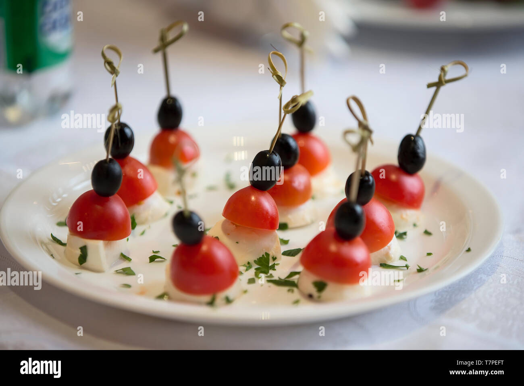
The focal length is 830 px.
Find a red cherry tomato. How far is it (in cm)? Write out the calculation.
Location: (335, 257)
Edge pixels: (302, 251), (370, 264)
Size in pixels = √((370 - 302)² + (264 - 251)²) = 69 px
Physical size ≈ 2.9 cm
Distance from the camera = focal length × physical size / size in pixels = 830 × 2.9 / 69 = 34.9 cm
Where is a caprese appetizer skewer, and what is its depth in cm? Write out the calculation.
Location: (130, 166)
Edge pixels: (103, 48), (147, 223)
Size in pixels = √((147 - 103)² + (223 - 48)²) = 180 px
Physical size ≈ 9.0 cm
Distance from the camera = focal length × physical size / size in pixels = 830 × 9.0 / 180 = 41.5 cm
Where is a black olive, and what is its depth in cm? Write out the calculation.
Location: (265, 170)
Edge pixels: (258, 189), (273, 150)
Size in pixels = √((273 - 258)² + (189 - 150)²) = 42 px
Physical size ≈ 1.9 cm
Distance from the camera = focal length × physical size / size in pixels = 830 × 1.9 / 42 = 37.5 cm
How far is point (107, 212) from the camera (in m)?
0.374
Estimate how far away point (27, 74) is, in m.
0.529
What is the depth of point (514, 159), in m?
0.524
